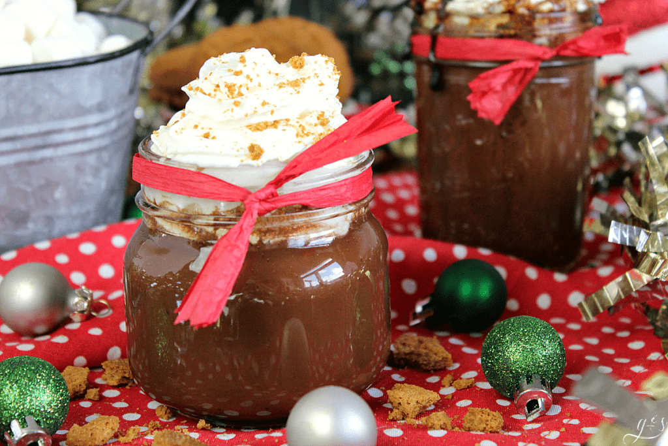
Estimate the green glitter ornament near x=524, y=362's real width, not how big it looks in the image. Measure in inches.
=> It's about 1.1 inches across.
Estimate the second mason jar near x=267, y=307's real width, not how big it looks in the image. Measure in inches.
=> It's about 3.2 inches across.
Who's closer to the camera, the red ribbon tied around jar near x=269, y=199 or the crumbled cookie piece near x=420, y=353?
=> The red ribbon tied around jar, it seems.
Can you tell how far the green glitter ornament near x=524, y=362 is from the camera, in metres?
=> The green glitter ornament near x=524, y=362 sits about 0.330 metres away.
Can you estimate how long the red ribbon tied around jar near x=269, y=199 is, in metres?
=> It measures roughly 0.090 metres.
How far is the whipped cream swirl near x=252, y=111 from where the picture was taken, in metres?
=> Around 0.314 metres.
